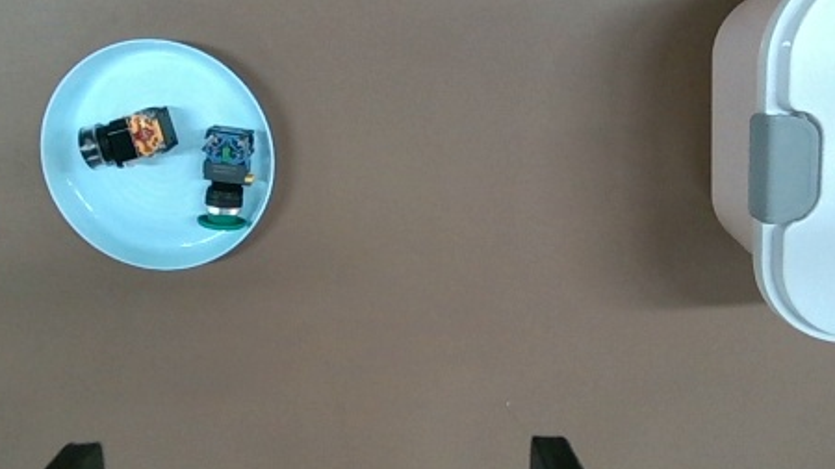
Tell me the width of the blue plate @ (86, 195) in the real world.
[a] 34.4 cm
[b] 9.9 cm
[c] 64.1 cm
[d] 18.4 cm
d
